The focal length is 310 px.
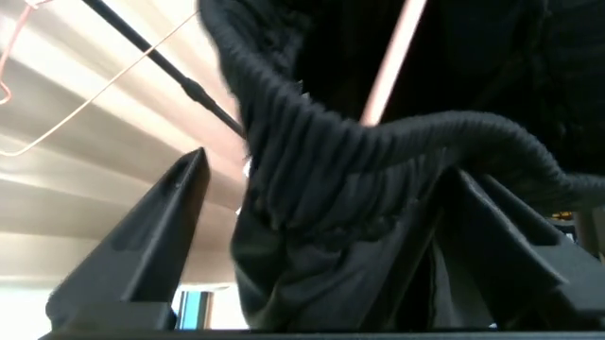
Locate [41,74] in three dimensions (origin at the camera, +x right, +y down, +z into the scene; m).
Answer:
(-0.493, -0.183, 0.575)

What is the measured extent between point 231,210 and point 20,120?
2.472 ft

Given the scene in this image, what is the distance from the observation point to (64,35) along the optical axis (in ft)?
1.983

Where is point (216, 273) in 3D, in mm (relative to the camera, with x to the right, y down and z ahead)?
(-314, 387, 1148)

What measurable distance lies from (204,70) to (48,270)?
69.1 cm

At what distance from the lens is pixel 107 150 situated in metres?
0.730

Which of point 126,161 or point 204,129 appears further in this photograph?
point 204,129

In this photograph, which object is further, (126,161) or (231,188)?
(231,188)

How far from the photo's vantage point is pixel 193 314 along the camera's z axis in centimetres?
132.8

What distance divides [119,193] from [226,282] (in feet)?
1.948

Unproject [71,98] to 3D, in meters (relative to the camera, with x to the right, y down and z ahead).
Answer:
(-0.484, -0.152, 0.639)

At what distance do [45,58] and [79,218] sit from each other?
0.339 meters

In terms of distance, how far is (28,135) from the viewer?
22.52 inches

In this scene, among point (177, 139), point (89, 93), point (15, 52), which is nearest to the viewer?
point (15, 52)

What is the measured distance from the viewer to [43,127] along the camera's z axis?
0.594 meters

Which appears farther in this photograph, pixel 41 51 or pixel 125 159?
pixel 125 159

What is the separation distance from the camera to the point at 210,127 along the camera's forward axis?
1076 millimetres

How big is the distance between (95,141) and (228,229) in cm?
61.7

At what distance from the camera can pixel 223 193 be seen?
1.179 metres

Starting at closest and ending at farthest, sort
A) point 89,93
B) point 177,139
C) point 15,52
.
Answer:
point 15,52 → point 89,93 → point 177,139

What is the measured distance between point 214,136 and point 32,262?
24.52 inches

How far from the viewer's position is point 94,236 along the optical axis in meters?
0.710

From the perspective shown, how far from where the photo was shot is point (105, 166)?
0.727 metres
